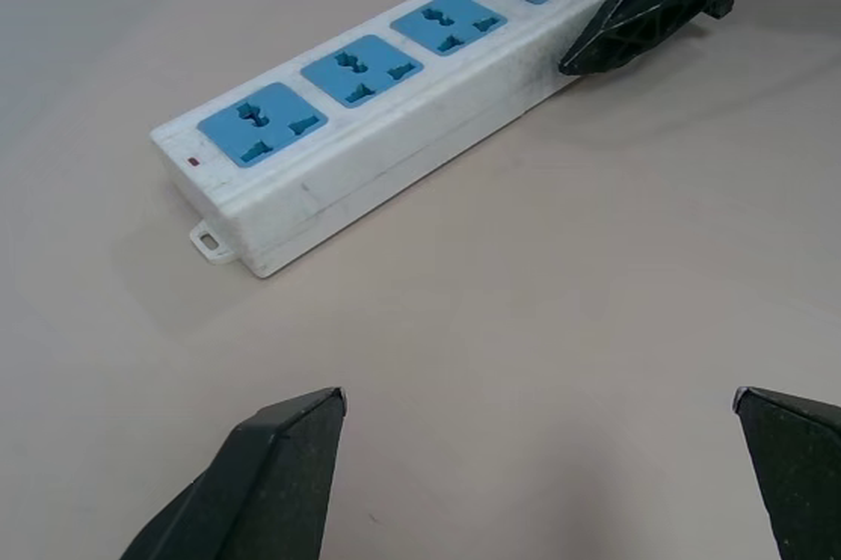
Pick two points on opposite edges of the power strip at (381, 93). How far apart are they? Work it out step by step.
Real span ≈ 5.9 cm
Opposite edges: (350, 32), (423, 174)
Apparent span = √((423 - 350)² + (174 - 32)²) = 160 px
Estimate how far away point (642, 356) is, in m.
0.178
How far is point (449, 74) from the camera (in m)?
0.197
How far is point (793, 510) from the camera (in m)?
0.085
